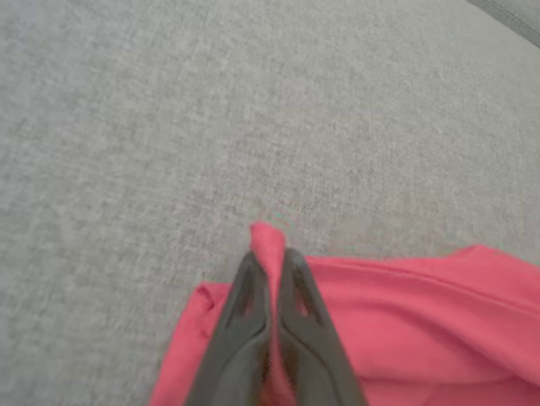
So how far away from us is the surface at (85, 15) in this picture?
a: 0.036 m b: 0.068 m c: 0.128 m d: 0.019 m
c
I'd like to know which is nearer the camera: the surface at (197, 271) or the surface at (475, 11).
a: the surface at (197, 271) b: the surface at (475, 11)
a
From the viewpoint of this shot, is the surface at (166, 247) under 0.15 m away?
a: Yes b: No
a
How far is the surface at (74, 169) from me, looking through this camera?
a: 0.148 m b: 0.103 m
b
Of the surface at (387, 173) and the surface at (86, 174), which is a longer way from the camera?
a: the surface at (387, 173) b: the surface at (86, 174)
a
